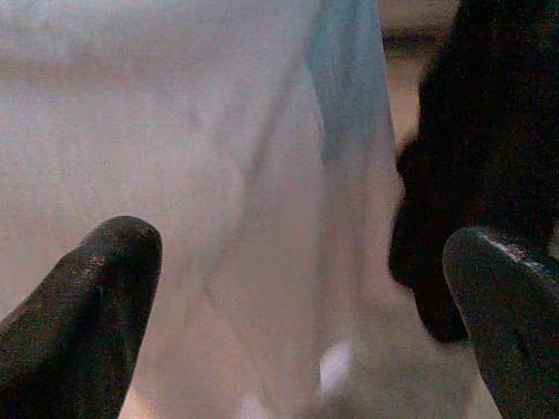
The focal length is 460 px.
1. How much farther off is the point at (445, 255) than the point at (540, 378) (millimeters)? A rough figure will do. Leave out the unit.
37
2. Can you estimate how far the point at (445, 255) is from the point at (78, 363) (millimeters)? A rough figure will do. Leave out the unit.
80
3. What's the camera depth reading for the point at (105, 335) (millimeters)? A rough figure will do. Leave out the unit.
72
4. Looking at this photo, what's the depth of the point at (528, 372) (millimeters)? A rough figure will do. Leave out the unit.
72
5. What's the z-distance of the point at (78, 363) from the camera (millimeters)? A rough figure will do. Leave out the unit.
64
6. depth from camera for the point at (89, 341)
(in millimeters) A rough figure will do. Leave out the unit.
66
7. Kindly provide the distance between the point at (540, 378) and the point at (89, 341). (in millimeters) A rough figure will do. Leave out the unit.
69
